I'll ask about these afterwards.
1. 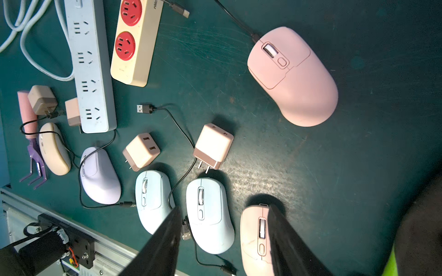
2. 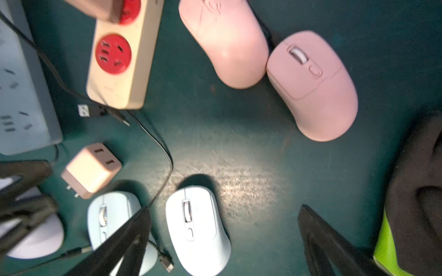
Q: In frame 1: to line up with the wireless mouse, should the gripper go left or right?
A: Right
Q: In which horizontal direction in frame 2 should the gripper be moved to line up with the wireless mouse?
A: Right
